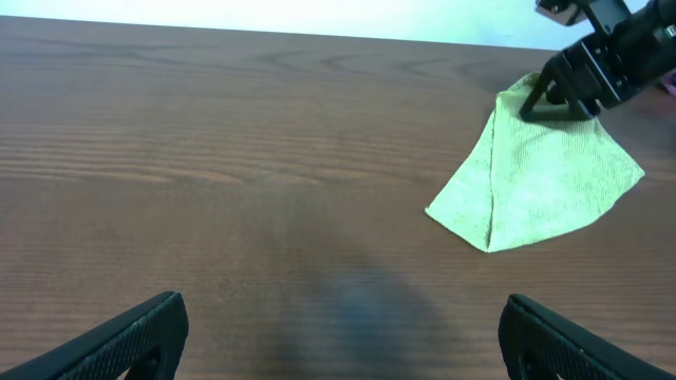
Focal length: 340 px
Is the separation between the spot at pixel (380, 269) and the camera under 15 cm? Answer: No
Depth ordering question: the spot at pixel (332, 54) in front of the spot at pixel (440, 334) relative to the camera? Answer: No
Now determine: the spot at pixel (18, 311) or the spot at pixel (83, 227), which is farther from the camera? Answer: spot at pixel (83, 227)
Distance of the spot at pixel (430, 320) from the lens? Give it in centimetres. Just the number. Answer: 23.9
What is the distance between the camera and the spot at pixel (226, 179)? Give it in centimetres. Just the number. Answer: 31.6
How far from the spot at pixel (83, 227) is the spot at pixel (18, 311)? Give it in centimetres. Just the number. Answer: 6.9
Not the pixel distance, the real one: how far is the spot at pixel (430, 320) from the spot at pixel (226, 179)? Give it in centimetres. Just the number. Answer: 21.0
